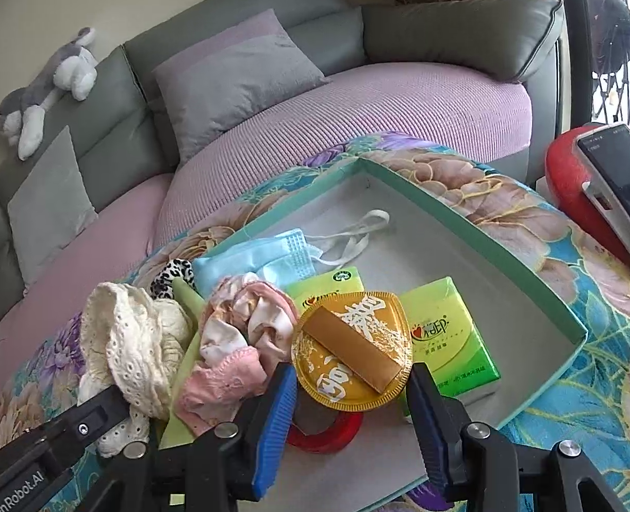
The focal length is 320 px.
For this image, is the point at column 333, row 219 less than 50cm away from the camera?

yep

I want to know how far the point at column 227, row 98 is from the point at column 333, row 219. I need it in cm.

approximately 58.9cm

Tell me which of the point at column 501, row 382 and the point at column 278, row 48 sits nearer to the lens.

the point at column 501, row 382

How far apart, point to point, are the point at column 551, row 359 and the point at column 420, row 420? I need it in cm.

approximately 8.4cm

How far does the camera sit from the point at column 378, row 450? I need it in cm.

approximately 13.0cm

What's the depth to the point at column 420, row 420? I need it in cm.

approximately 8.3cm

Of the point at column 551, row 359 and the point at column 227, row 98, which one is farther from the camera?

the point at column 227, row 98

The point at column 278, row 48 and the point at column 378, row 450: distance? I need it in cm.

approximately 87.3cm

